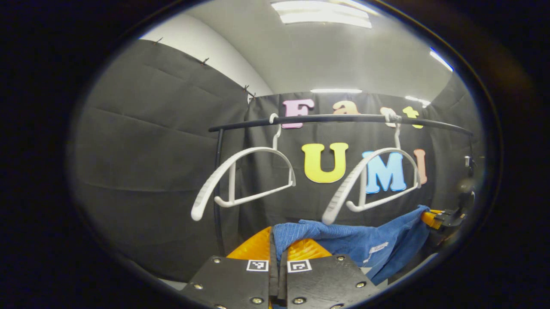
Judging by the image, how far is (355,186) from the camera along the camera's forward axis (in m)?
0.690

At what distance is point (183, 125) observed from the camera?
70.9cm

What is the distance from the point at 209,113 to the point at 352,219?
1250 mm

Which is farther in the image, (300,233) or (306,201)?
(306,201)

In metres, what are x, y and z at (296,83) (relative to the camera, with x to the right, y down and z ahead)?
(0.463, -1.780, 2.531)

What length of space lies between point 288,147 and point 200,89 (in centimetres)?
84.3

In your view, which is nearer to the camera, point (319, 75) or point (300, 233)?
point (300, 233)

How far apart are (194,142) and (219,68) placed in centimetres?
129.7

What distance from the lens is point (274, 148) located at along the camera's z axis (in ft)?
1.029

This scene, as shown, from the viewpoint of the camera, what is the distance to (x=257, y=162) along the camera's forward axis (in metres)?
0.997

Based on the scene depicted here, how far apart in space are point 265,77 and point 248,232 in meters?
2.987

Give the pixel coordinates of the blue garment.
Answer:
(365, 244)

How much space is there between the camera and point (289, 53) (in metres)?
1.701

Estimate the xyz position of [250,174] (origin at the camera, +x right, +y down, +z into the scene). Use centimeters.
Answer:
(-18.0, 15.6, 99.4)

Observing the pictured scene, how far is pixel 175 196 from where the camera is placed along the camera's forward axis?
2.039 feet

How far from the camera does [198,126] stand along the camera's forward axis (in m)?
0.810

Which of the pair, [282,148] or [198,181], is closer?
[198,181]

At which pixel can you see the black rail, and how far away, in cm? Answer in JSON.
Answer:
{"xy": [343, 119], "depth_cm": 25.9}

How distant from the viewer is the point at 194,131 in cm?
78.4
